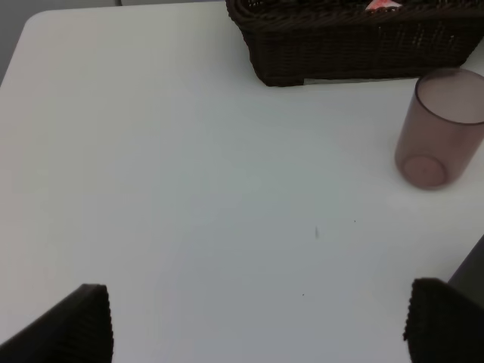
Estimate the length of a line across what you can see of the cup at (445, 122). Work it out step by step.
True size ≈ 11.8 cm
Opposite edges: (425, 189), (463, 69)
Size in pixels = sqrt((463 - 425)^2 + (189 - 69)^2) = 126 px
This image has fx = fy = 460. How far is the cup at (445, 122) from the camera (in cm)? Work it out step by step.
Depth = focal length * true size / size in pixels = 460 * 11.8 / 126 = 43.1 cm
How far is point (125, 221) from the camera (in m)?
0.447
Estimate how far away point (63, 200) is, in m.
0.465
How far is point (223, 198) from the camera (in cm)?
46.2
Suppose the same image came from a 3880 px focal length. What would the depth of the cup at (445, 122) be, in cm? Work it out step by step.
Depth = focal length * true size / size in pixels = 3880 * 11.8 / 126 = 363.4 cm
